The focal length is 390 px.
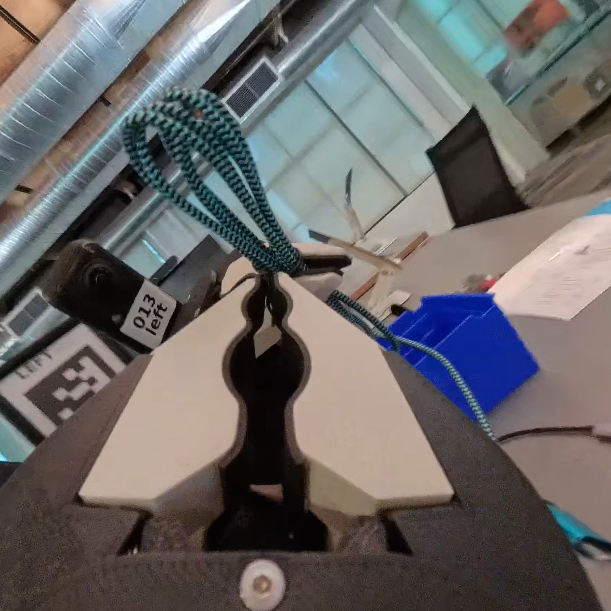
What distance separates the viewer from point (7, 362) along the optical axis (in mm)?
688

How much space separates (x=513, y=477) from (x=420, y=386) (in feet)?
0.08

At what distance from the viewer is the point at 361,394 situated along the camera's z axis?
84 millimetres

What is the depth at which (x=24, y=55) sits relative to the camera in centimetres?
264.9

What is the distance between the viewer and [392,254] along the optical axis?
2102mm

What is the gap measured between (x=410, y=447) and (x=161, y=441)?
4.6 centimetres

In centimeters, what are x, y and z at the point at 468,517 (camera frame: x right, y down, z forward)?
(2.5, 3.3, 6.3)

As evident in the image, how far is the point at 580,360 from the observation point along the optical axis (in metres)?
0.43

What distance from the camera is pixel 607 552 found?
0.26 metres

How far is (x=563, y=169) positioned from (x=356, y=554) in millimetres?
4832

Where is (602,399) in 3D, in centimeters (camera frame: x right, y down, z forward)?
(25.8, 8.4, 37.0)

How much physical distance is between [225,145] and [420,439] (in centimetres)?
9.6

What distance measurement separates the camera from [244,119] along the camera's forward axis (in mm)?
4353

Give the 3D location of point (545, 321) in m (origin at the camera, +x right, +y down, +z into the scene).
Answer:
(0.307, 0.023, 0.541)

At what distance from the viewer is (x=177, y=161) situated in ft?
0.37

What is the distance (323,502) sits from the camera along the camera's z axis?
0.232 ft
